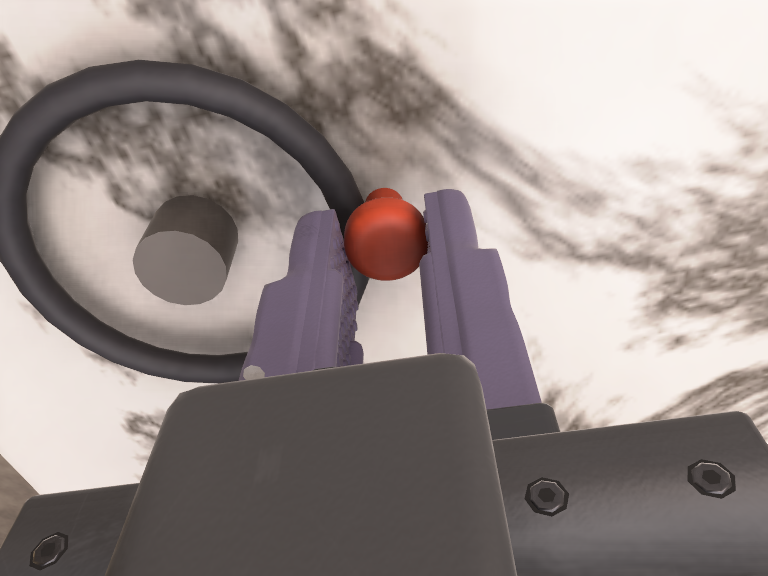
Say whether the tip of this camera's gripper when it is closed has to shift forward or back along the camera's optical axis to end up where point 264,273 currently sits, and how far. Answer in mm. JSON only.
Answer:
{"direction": "forward", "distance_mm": 36}

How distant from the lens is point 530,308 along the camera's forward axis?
0.677 ft

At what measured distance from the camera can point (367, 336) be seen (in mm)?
212

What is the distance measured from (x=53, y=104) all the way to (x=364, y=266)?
0.085 metres

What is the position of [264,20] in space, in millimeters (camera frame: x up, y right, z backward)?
(67, -30, -146)

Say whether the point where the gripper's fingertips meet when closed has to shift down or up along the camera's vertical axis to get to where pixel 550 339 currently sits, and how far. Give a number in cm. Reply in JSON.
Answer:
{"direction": "down", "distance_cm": 3.1}

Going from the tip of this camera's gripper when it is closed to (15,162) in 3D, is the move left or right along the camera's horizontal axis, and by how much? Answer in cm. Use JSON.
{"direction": "left", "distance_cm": 9.6}

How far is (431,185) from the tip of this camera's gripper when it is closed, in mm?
29

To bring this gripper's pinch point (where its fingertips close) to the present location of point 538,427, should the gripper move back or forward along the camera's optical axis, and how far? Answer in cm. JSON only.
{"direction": "back", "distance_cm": 7.5}

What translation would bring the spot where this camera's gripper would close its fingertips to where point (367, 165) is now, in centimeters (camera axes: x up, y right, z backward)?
(2.4, -0.6, -1.3)

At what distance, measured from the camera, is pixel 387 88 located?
158 millimetres

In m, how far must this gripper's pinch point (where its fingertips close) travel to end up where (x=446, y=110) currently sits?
0.041

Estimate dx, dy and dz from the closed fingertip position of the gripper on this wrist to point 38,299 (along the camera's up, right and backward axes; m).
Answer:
(-0.015, -0.106, -0.020)

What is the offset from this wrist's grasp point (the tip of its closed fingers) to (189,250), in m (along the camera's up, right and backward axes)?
(-0.001, -0.055, -0.004)

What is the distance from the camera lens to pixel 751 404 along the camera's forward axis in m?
0.242

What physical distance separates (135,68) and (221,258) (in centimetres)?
5.2

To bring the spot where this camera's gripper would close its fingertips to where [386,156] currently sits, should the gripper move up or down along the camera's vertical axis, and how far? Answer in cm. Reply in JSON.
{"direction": "up", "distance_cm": 2.7}

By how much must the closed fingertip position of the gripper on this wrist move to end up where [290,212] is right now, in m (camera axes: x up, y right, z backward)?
(0.012, -0.030, -0.022)

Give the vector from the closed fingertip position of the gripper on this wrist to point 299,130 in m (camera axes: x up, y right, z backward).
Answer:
(0.028, -0.023, 0.009)

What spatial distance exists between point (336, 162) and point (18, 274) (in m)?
0.100
